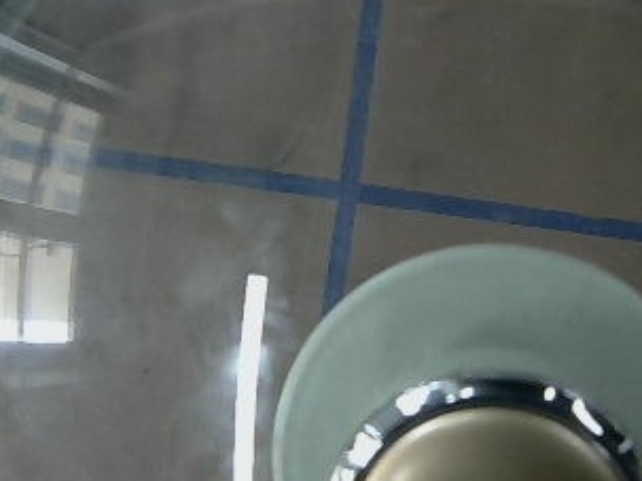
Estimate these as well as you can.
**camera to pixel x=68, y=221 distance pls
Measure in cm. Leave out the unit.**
22.4

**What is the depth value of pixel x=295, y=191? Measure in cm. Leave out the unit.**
46.6

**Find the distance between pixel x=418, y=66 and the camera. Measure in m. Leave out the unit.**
0.452

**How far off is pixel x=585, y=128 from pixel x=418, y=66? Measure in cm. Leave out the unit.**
8.8

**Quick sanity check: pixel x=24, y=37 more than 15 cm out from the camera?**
yes

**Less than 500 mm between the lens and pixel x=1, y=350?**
yes

